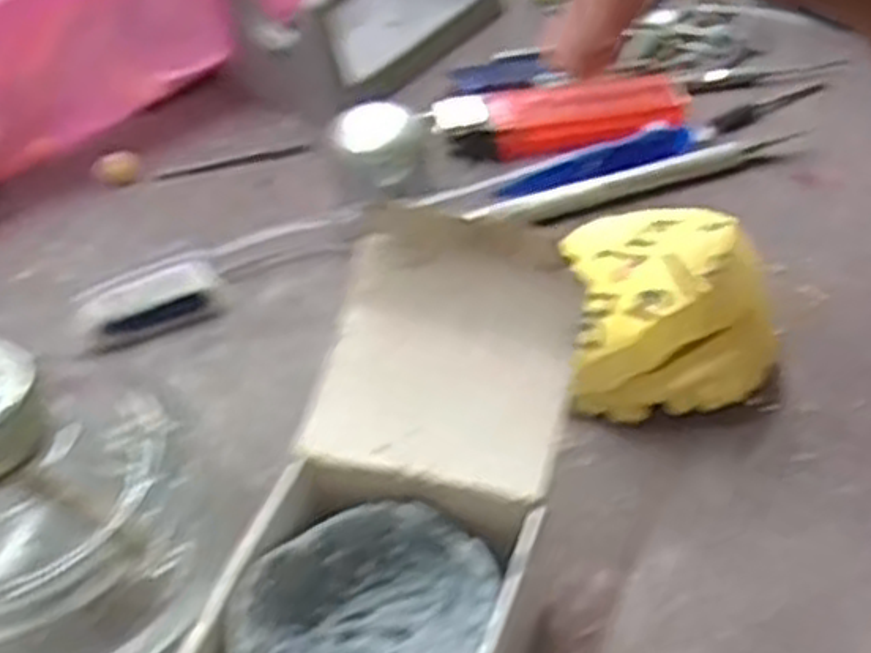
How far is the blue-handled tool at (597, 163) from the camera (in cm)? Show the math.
Edges: (415, 203), (824, 87)
True span parallel to the image plane ~ 13.4 cm
Span in pixels = sqrt((824 - 415)**2 + (203 - 87)**2) = 425 px
Focal length ~ 1060 px
Depth = focal length * true span / span in pixels = 1060 * 13.4 / 425 = 33.4 cm
